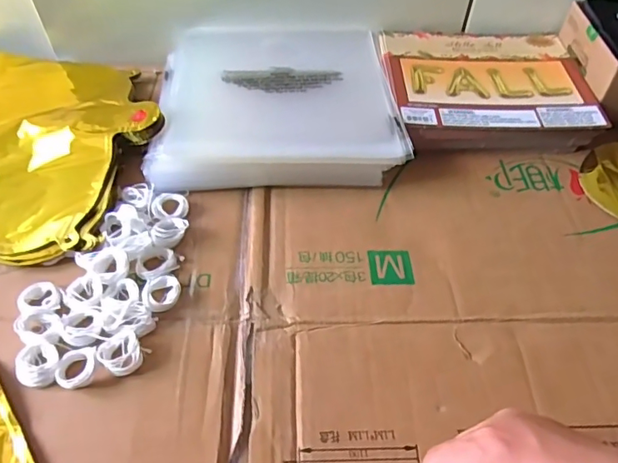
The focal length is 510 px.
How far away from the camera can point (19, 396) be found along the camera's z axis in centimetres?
33.4

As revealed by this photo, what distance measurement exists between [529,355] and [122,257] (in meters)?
0.305

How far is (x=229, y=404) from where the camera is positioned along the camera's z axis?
337 mm

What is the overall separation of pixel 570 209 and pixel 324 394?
0.912 feet

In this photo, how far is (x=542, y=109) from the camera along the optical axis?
492 mm

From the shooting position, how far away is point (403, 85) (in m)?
0.507

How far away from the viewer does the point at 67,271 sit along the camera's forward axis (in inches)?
15.45

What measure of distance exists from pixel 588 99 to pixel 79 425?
0.519m

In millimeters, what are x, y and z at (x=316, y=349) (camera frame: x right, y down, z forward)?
(6, 83, 360)

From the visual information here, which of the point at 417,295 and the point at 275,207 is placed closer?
the point at 417,295

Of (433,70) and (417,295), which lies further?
(433,70)

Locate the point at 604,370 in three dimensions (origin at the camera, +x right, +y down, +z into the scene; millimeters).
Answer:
(204, 97, 355)

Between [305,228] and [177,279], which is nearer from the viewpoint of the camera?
[177,279]

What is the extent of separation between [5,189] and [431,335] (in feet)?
1.223

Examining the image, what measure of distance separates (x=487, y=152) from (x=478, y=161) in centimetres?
1.5

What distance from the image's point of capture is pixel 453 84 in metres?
0.514

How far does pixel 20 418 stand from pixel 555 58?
58.1 cm

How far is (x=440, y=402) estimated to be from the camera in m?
0.338

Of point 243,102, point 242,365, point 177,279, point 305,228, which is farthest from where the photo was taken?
point 243,102

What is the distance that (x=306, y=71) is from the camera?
52.9 centimetres

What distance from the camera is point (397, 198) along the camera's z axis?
0.453 metres

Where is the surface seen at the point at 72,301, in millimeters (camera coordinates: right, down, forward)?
(-171, 51, 372)

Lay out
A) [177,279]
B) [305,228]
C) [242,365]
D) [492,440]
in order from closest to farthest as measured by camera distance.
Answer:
[492,440] < [242,365] < [177,279] < [305,228]
